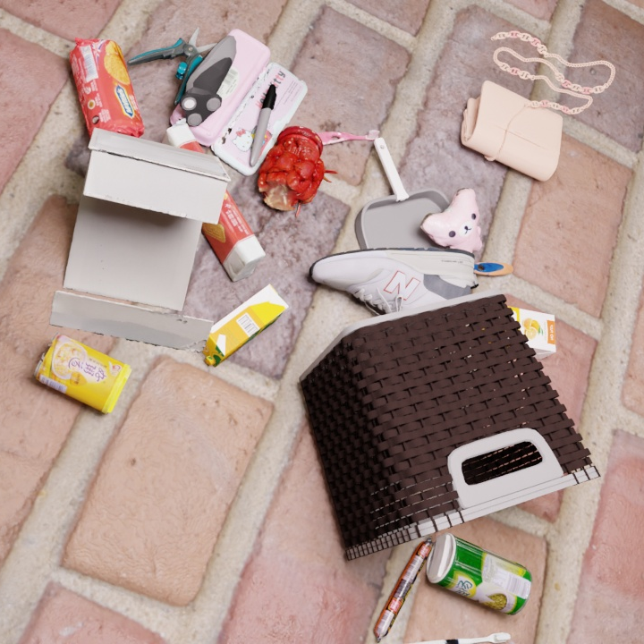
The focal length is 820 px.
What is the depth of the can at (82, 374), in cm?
102.3
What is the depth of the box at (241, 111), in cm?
122.5
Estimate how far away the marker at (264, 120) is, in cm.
120.9
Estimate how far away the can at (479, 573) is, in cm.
106.6
